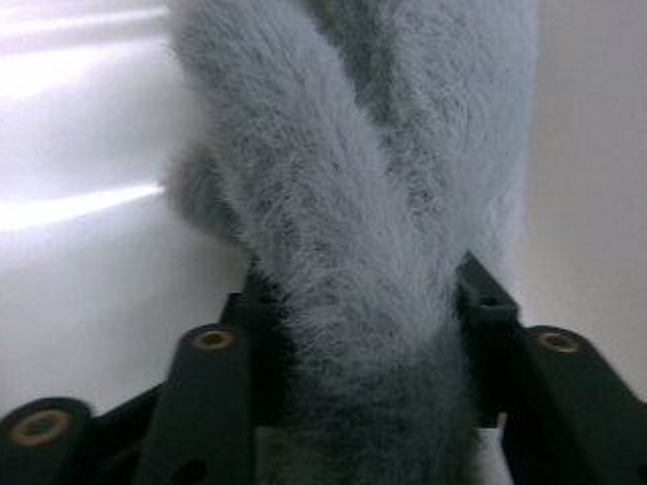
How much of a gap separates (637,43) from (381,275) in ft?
0.907

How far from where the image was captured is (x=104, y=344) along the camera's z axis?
0.459ft

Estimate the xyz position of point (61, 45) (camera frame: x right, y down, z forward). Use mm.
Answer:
(-92, -69, 152)

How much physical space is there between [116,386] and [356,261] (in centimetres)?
10.4

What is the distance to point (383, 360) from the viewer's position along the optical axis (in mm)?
76

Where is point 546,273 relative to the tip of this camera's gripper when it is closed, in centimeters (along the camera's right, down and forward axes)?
(9.5, 0.7, 9.0)

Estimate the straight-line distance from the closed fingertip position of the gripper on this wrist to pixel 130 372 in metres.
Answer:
0.084

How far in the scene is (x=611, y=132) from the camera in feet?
0.769

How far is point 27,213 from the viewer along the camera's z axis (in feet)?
0.458

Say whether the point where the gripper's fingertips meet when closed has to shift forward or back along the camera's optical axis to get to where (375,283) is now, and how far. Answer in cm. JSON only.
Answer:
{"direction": "back", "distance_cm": 3.7}

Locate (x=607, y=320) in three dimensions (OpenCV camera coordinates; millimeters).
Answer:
(137, 37, 211)

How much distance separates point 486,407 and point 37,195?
0.145m

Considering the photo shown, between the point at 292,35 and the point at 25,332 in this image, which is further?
the point at 25,332

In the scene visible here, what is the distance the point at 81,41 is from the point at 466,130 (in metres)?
0.141

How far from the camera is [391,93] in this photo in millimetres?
86

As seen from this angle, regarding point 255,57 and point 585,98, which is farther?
point 585,98

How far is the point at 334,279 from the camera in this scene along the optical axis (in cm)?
7.7

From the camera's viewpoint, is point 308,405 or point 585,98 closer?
point 308,405

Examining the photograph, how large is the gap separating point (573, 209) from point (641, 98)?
0.304 feet

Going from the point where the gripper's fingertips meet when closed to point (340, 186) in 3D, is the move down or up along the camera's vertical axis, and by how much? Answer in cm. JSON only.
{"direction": "up", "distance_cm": 1.7}

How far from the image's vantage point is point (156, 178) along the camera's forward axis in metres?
0.153

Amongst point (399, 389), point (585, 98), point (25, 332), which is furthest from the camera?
point (585, 98)

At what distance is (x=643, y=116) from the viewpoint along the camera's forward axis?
0.245 meters

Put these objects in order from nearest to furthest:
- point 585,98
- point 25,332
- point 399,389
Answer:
point 399,389, point 25,332, point 585,98

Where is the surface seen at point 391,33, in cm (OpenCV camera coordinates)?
(1.3, -4.1, 8.6)

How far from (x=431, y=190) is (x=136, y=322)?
0.107m

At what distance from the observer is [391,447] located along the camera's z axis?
0.246 feet
